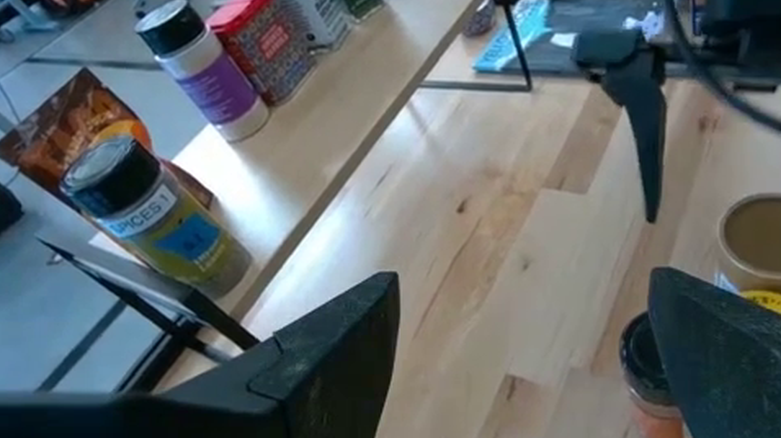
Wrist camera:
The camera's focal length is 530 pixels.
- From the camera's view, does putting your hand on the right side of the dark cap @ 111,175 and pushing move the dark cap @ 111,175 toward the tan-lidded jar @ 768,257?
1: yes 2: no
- 2
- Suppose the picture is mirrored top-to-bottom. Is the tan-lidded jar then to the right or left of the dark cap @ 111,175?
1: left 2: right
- 2
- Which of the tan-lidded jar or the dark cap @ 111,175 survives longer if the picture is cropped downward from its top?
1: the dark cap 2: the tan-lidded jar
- 2
